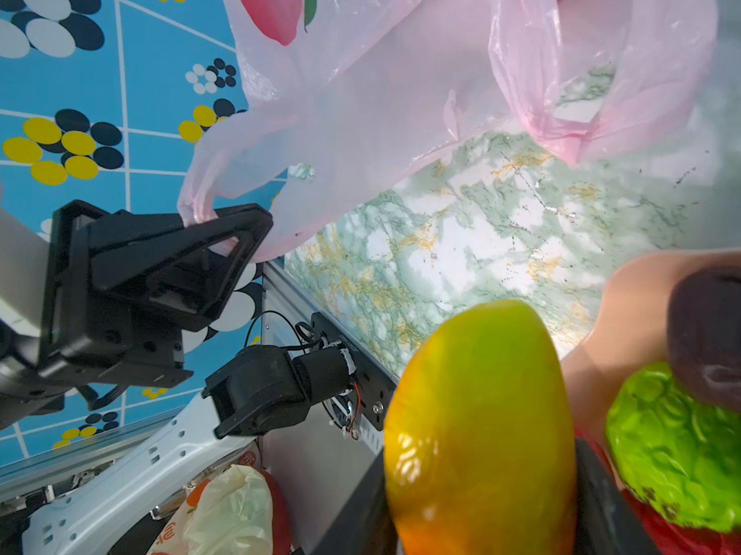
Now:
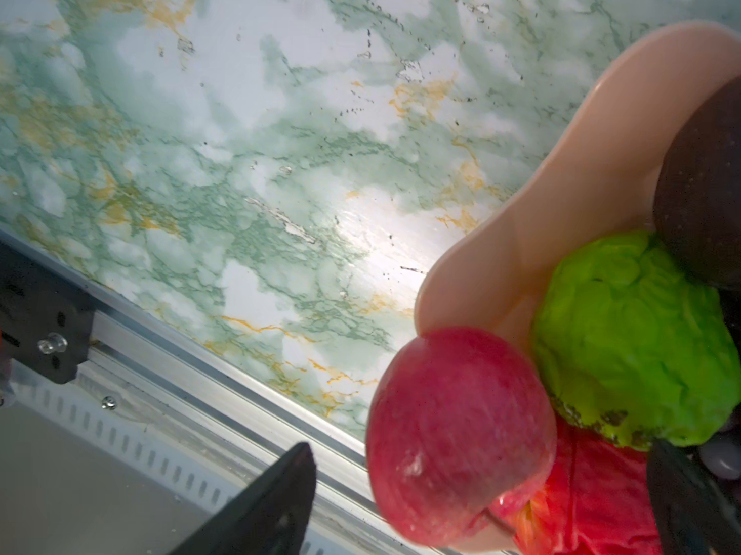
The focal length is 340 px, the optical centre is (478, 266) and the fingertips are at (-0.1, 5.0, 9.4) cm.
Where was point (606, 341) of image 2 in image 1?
[631, 437]
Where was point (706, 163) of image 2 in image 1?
[674, 329]
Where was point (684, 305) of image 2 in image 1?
[693, 418]
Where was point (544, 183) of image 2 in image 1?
[601, 329]
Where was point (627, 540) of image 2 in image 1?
out of view
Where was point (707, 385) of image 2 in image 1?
[705, 478]
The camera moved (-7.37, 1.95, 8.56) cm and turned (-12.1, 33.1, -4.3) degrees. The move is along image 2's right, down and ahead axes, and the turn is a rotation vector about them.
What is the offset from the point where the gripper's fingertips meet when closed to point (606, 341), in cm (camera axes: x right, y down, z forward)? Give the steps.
Same point in image 1: (631, 437)
Lens distortion: small
Without the rotation = (631, 437) rotated by (12.1, -33.1, 4.3) degrees = (412, 348)
Parallax in x = 412 - 606 = -194 px
Pixels from centre = 412 - 478 = -66 px
Depth = (focal length * move right - pixels from centre * move ahead) / parallax = (340 * (-7.37) - (-66) * 8.56) / (-194) = (-2505.8 - (-564.96)) / (-194) = -1940.84 / (-194) = 10.0 cm
Right of the camera = (x - centre x) * depth / focal length = (606 - 478) * 10.0 / 340 = 3.8 cm
Down from the camera = (y - centre y) * depth / focal length = (341 - 266) * 10.0 / 340 = 2.2 cm
Offset = (right, down, depth) - fingertips = (3.8, 2.2, 10.0) - (-0.1, 5.0, 9.4) = (3.9, -2.8, 0.6) cm
Between the fingers? no
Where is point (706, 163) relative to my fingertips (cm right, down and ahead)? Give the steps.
Same point in image 1: (674, 329)
Lens distortion: small
Without the rotation = (674, 329) rotated by (12.1, -33.1, 4.3) degrees = (456, 257)
Parallax in x = 456 - 706 = -250 px
Pixels from centre = 456 - 478 = -22 px
Depth = (focal length * move right - pixels from centre * move ahead) / parallax = (340 * (-7.37) - (-22) * 8.56) / (-250) = (-2505.8 - (-188.32)) / (-250) = -2317.48 / (-250) = 9.3 cm
Right of the camera: about 6.2 cm
Down from the camera: about -2.6 cm
Offset = (right, down, depth) - fingertips = (6.2, -2.6, 9.3) - (-0.1, 5.0, 9.4) = (6.3, -7.6, -0.1) cm
Between the fingers? no
